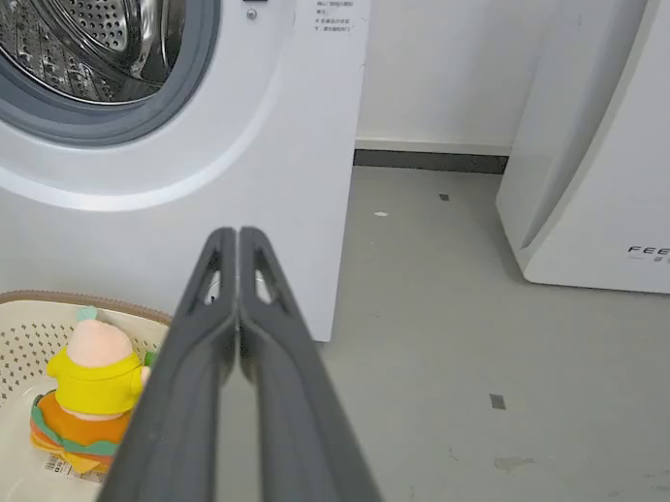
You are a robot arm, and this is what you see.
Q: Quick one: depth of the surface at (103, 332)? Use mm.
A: 511 mm
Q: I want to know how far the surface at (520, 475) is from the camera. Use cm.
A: 60.8 cm
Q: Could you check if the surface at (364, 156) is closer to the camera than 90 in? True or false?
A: true
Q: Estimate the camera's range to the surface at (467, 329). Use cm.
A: 76.2 cm
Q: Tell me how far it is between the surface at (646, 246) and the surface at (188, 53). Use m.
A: 0.675 m
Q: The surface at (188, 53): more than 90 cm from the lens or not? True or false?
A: false
